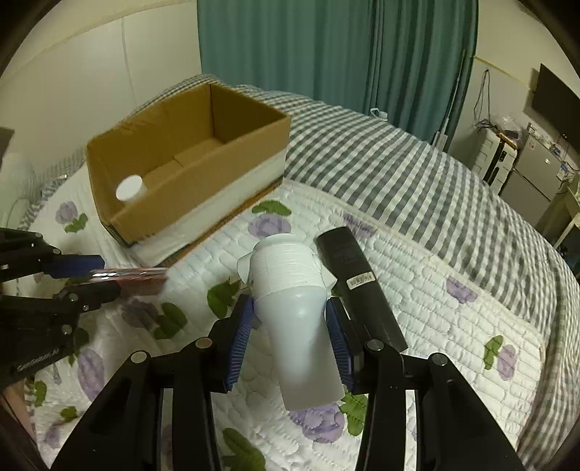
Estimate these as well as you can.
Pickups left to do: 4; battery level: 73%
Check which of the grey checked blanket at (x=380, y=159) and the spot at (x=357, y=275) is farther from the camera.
the grey checked blanket
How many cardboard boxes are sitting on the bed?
There is one cardboard box on the bed.
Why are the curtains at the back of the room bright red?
The curtains aren't red; they are a greenish teal.
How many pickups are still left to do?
4 pickups
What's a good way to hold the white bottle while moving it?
Grip it firmly around its sides without squeezing hard, and keep it steady until it is set down.
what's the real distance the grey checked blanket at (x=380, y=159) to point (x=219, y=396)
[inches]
13.6 in
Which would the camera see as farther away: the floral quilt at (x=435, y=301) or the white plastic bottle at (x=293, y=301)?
the floral quilt
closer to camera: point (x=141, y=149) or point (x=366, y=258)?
point (x=366, y=258)
